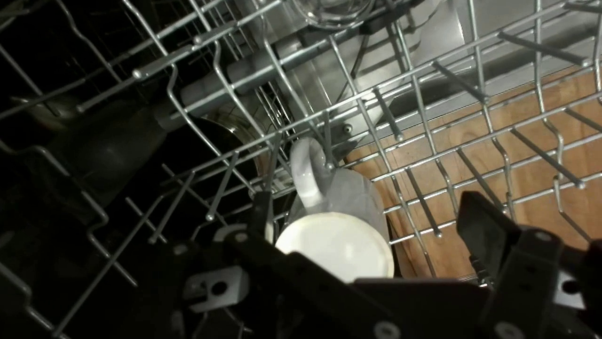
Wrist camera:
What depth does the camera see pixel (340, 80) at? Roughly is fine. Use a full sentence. The estimated depth of pixel (340, 80) from the camera is 30 centimeters.
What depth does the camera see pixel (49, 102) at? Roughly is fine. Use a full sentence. The estimated depth of pixel (49, 102) from the camera is 25 centimeters.
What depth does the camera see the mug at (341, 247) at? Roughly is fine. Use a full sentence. The estimated depth of the mug at (341, 247) from the camera is 22 centimeters.
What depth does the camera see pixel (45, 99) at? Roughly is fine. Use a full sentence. The estimated depth of pixel (45, 99) from the camera is 24 centimeters.
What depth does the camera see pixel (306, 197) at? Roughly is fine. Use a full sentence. The estimated depth of pixel (306, 197) from the camera is 23 centimeters.
